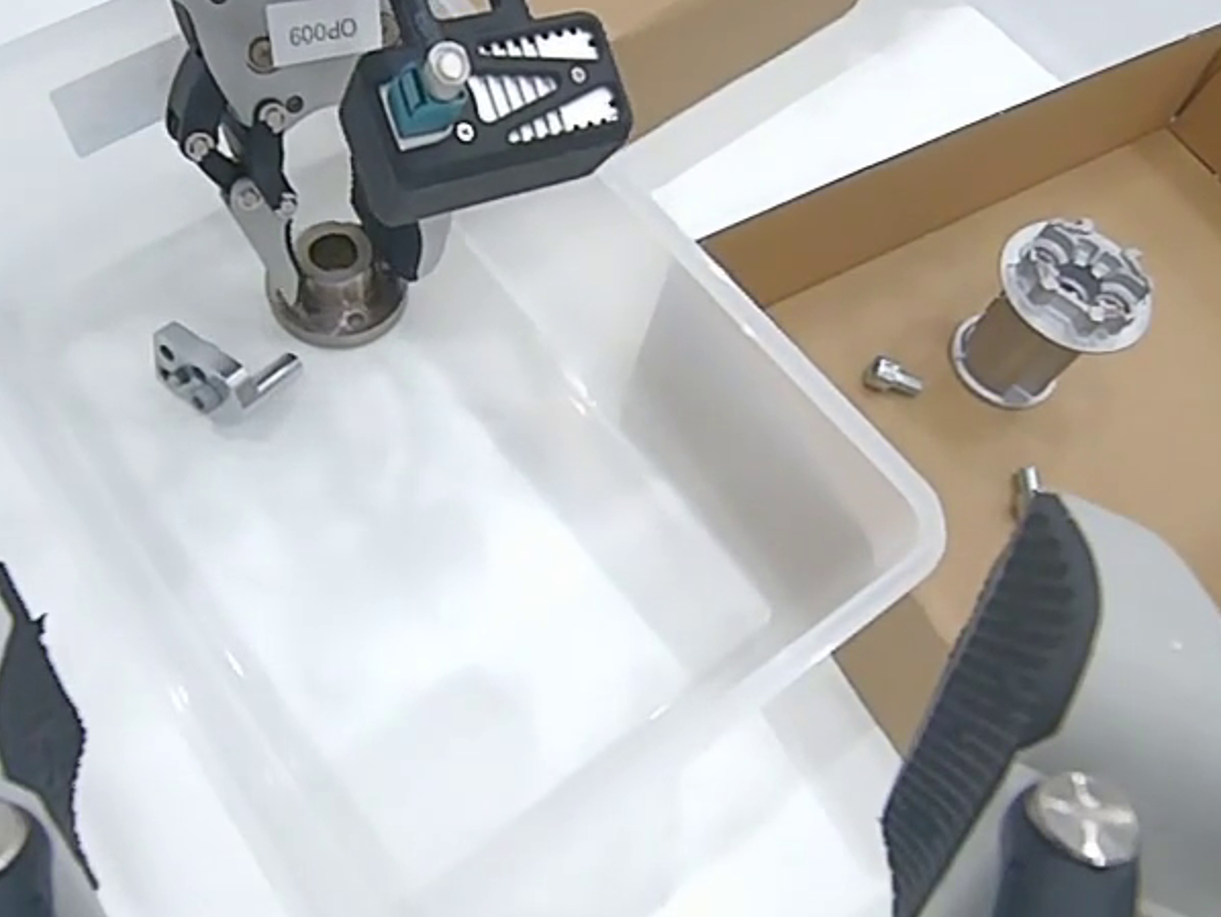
Not the length, the width: how wide is the metal cylinder located at [1075, 288]? [centimeters]
Answer: Around 4.8 centimetres
I'm curious how long the metal cylinder located at [1075, 288] is. [centimeters]
Answer: Around 7.8 centimetres
